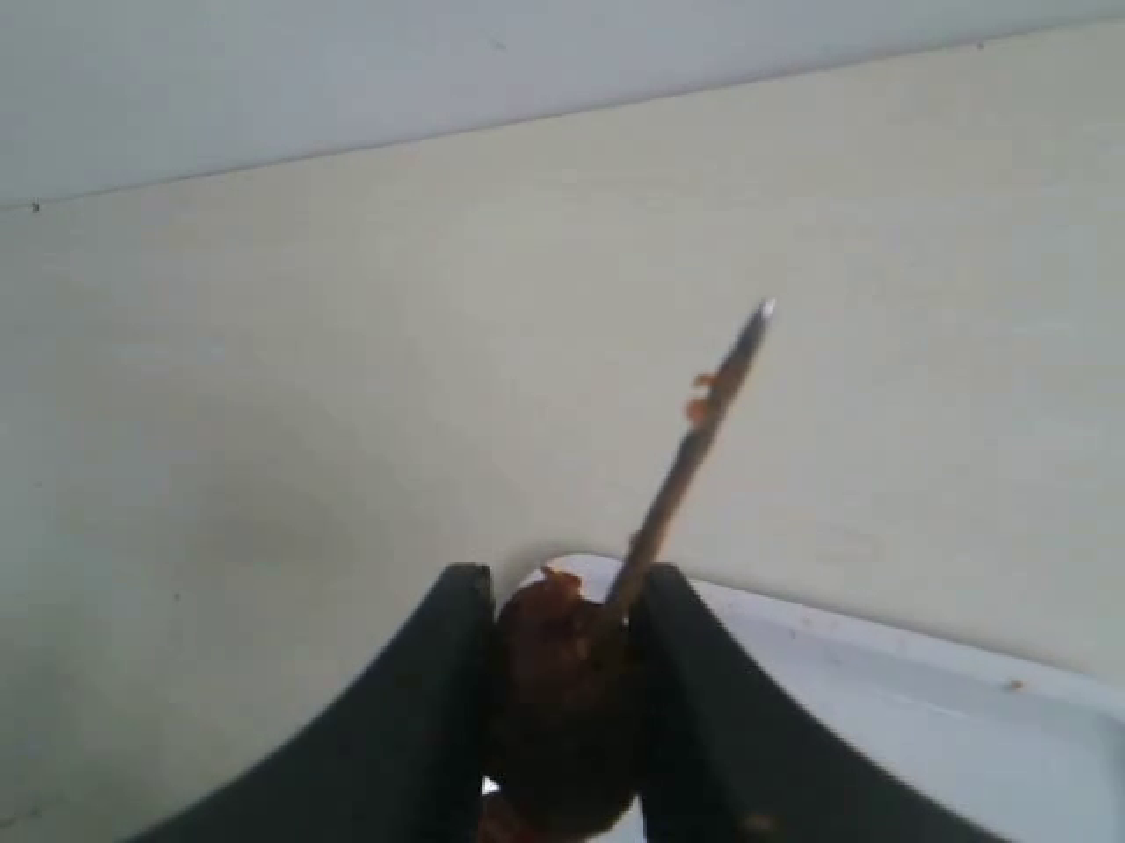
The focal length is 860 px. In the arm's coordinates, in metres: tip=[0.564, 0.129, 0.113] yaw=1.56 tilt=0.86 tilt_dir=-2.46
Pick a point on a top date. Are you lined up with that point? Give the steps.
Top date: pixel (552, 692)
Going straight down, the gripper lands at: (571, 630)
Offset right in the picture ≈ 0.009 m (measured parallel to the ground, though from here the point appears left of the landing spot)
Offset up in the picture ≈ -0.007 m
Picture right, in the arm's axes = (cos(yaw), sin(yaw)) = (cos(1.56), sin(1.56)) = (0.011, 1.000)
Picture up, in the arm's axes = (-sin(yaw), cos(yaw)) = (-1.000, 0.011)
Move = offset right × picture right + offset up × picture up = 0.009 × (0.011, 1.000) + (-0.007) × (-1.000, 0.011) = (0.007, 0.009) m
New position = tip + move = (0.564, 0.129) + (0.007, 0.009) = (0.571, 0.138) m
Length of the move = √(0.007² + 0.009²) = 0.011 m
Lined up (within 0.02 m)? 0.011 < 0.02, so yes
